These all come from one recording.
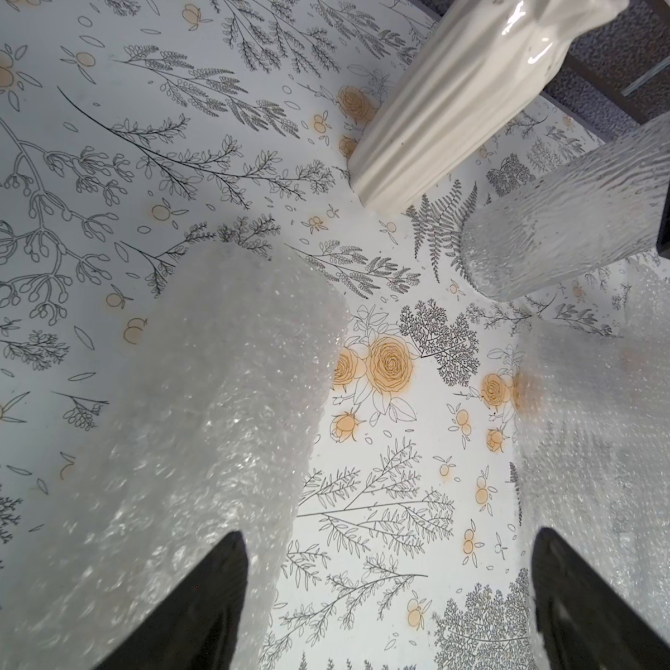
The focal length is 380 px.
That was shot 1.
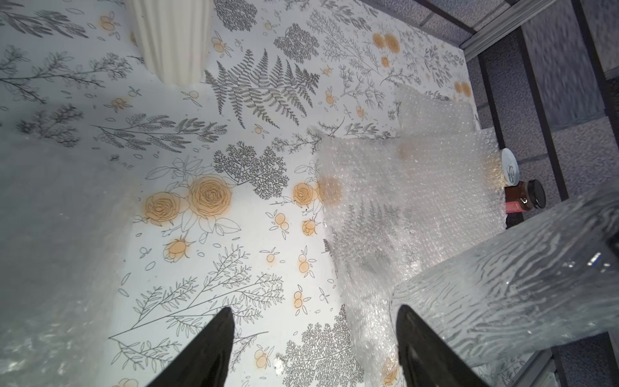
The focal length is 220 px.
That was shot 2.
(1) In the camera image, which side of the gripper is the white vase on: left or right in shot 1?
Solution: right
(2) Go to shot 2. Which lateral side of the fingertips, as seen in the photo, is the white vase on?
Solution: left
